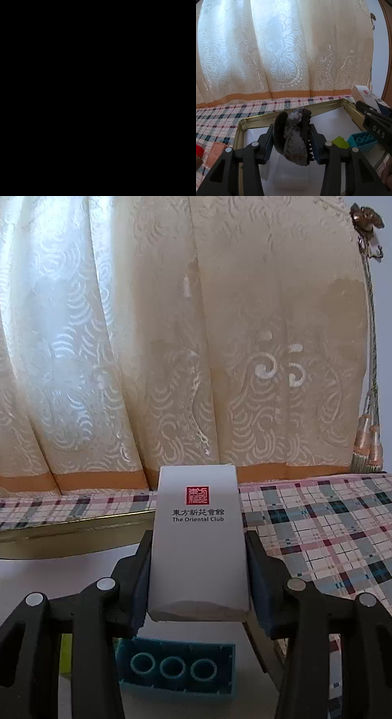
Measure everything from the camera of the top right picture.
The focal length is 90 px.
distance camera the spot at [296, 129]
(A) 2.2 inches (B) 0.8 inches (C) 3.8 inches (D) 1.3 inches
Answer:
(C) 3.8 inches
Guess how far the spot at [337, 162] is from the lens.
(A) 2.0 inches (B) 1.2 inches
Answer:
(A) 2.0 inches
How far is the blue toy brick at [362, 140] from me, looking through this camera?
(A) 4.8 inches (B) 7.1 inches
Answer:
(A) 4.8 inches
The black toothed hair clip at [294, 135] vs the gold-rimmed tin tray at [324, 106]: is the first one nearer the camera?
(A) No (B) Yes
Answer:
(B) Yes
I'd like to know which is nearer the camera: the spot at [275, 138] or the spot at [252, 120].
(A) the spot at [252, 120] (B) the spot at [275, 138]
Answer:
(B) the spot at [275, 138]
Camera distance of the spot at [282, 87]?
(A) 22.8 inches (B) 39.5 inches (C) 7.6 inches (D) 13.2 inches
Answer:
(D) 13.2 inches
depth from camera for the spot at [329, 92]
(A) 8.5 inches (B) 14.1 inches
Answer:
(B) 14.1 inches
Using depth, how far is the black toothed hair clip at [294, 135] from the gold-rimmed tin tray at [324, 106]?
(A) 4.6 inches (B) 6.8 inches
Answer:
(B) 6.8 inches
